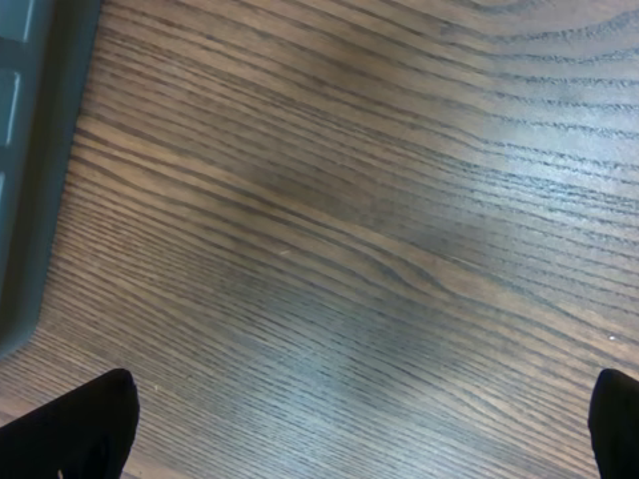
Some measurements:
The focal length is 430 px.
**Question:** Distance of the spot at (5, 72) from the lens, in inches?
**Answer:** About 6.1 in

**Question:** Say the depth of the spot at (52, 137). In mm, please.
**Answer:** About 196 mm

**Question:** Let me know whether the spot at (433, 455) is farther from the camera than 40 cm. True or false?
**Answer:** False

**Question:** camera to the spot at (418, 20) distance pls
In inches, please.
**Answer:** About 6.7 in

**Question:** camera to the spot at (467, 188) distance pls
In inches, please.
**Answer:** About 6.9 in

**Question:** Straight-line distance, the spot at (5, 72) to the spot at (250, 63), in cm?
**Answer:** About 8.6 cm

